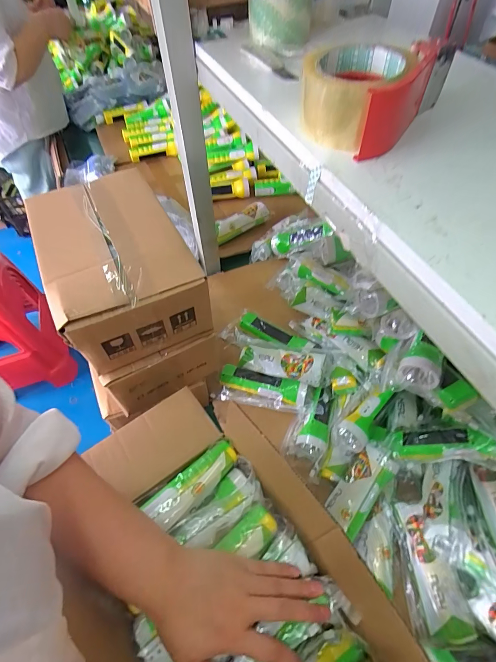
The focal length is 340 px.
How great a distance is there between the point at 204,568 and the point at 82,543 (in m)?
0.11

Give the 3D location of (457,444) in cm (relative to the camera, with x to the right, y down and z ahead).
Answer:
(31.5, 17.0, 51.4)

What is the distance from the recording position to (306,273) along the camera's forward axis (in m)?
0.68

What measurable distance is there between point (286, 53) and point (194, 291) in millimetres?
342

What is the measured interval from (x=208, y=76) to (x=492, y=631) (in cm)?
86.9

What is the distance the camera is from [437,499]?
1.554 feet

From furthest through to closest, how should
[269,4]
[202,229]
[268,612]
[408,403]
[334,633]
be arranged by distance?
[202,229] → [408,403] → [269,4] → [334,633] → [268,612]

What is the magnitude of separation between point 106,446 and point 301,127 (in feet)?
1.41

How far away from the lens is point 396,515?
518 millimetres

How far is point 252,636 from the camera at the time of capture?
306 millimetres

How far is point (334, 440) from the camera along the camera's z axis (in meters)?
0.56

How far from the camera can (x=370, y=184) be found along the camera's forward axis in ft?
0.98

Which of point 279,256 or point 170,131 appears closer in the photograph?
point 279,256

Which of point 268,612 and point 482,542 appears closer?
point 268,612

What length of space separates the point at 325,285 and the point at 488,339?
436 millimetres

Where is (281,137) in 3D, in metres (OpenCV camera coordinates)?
(0.037, -0.217, 0.383)

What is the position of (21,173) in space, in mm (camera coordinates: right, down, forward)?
(-903, -625, 1364)

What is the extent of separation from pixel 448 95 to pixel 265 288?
533mm

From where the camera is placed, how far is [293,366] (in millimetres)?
646

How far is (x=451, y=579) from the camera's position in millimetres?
478

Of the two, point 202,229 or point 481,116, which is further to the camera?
point 202,229

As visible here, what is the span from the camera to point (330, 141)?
33.3 centimetres

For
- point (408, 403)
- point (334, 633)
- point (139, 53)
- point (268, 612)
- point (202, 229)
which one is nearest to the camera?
point (268, 612)
